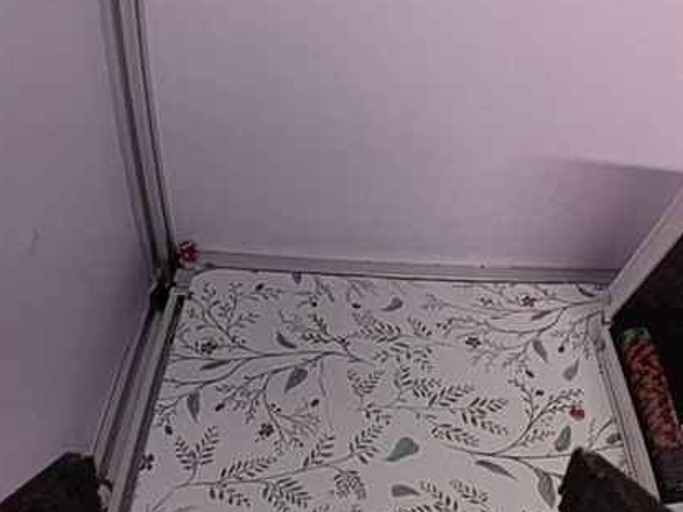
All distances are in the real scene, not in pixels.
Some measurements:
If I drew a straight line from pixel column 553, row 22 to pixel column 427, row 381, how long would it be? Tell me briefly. Somewhere around 0.351 m.
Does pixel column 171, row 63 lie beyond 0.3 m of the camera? Yes.
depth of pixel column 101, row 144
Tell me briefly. Roughly 0.467 m.
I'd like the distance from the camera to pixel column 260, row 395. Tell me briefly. 0.493 m from the camera.
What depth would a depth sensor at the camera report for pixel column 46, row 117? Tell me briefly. Close to 0.363 m.
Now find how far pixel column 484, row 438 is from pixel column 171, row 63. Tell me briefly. About 0.445 m apart.
